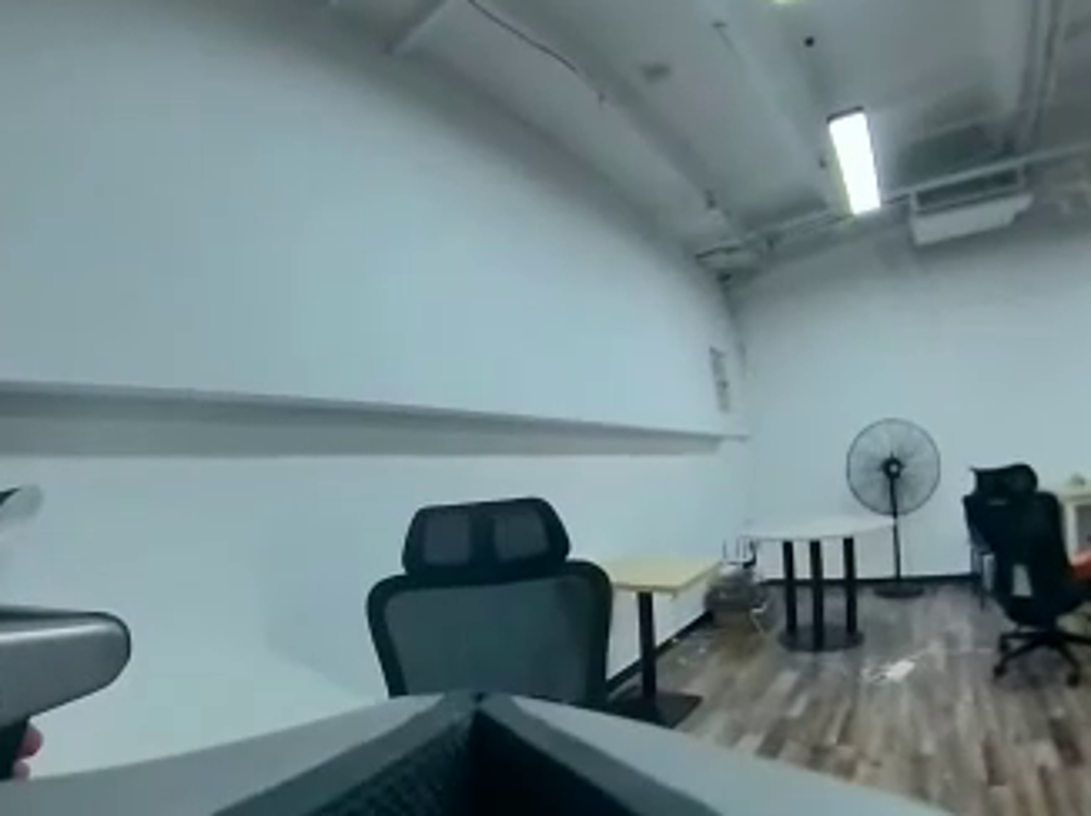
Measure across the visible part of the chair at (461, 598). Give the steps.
Real size: about 51.0 cm
Endpoints: (370, 594), (610, 605)
Apparent size = sqrt((610 - 370)^2 + (605 - 594)^2) = 240 px
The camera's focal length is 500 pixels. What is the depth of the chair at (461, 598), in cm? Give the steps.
Distance = focal length * real size / apparent size = 500 * 51.0 / 240 = 106.2 cm
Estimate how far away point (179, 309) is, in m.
1.128
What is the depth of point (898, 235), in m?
3.262
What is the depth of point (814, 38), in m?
1.875
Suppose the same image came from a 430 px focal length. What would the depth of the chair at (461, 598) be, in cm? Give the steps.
Distance = focal length * real size / apparent size = 430 * 51.0 / 240 = 91.4 cm
